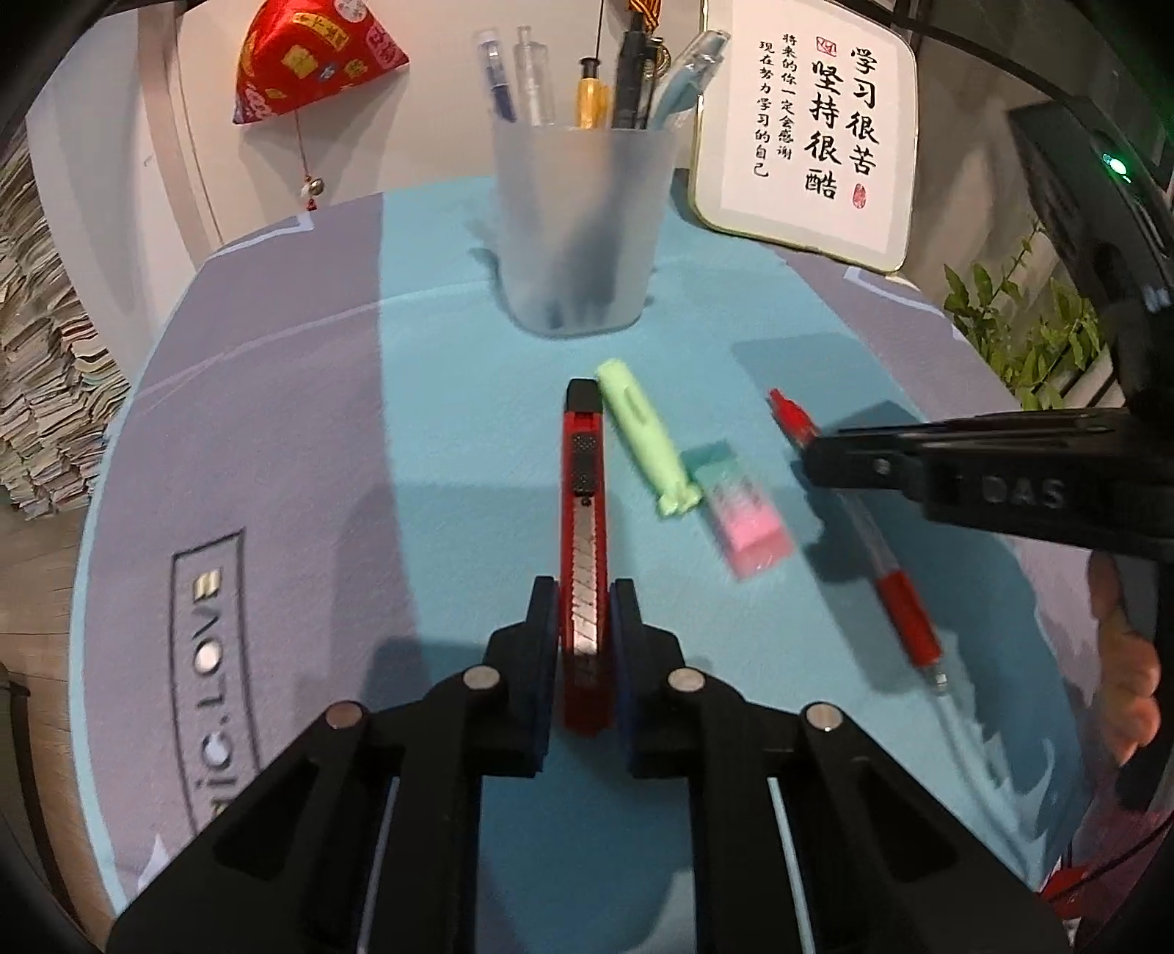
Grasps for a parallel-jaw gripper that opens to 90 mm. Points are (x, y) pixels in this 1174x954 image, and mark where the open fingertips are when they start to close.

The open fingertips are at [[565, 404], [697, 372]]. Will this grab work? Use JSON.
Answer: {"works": false, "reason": "off_balance"}

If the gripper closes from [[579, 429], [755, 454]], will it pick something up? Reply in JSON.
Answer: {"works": false, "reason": "blocked"}

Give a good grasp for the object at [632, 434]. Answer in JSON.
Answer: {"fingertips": [[597, 459], [731, 413]]}

